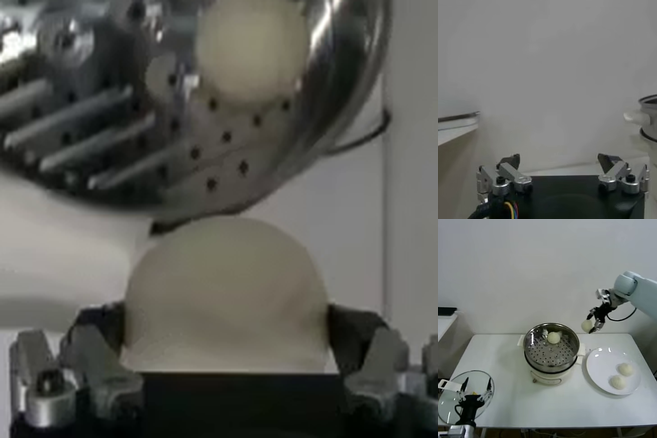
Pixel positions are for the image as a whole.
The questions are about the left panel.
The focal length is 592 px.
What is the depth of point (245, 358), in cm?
22.0
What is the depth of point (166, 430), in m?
0.146
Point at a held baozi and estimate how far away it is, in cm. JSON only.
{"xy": [222, 291], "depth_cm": 22.8}
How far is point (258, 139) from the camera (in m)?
0.394
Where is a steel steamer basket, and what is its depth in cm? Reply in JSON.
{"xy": [118, 17], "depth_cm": 39.4}
